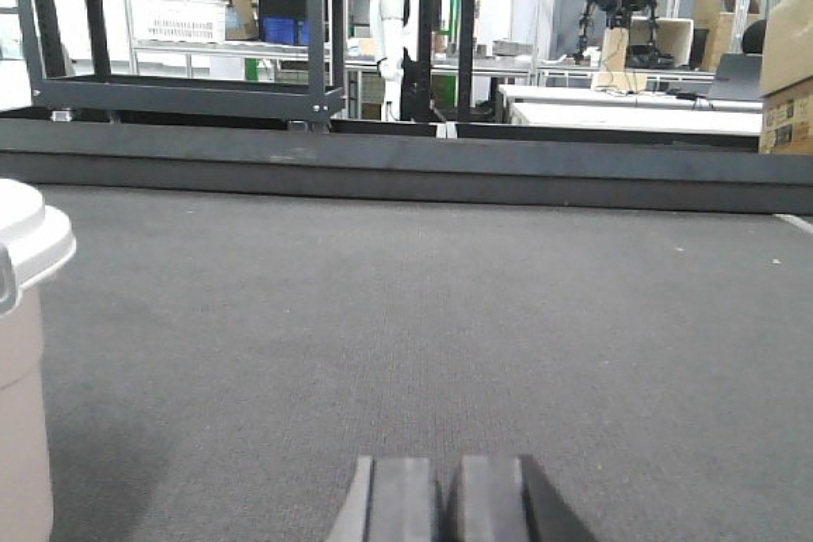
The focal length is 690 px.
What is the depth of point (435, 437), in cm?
41.9
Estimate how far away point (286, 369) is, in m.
0.48
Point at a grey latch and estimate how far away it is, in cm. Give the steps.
Pixel: (3, 280)
Opposite edges: (3, 244), (3, 314)
Span in pixels = 314 - 244 = 70 px
True span ~ 2.4 cm
Depth = focal length * true span / span in pixels = 690 * 2.4 / 70 = 23.7 cm
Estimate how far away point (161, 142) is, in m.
0.91
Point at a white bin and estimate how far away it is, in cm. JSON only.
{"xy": [31, 235], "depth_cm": 27.3}
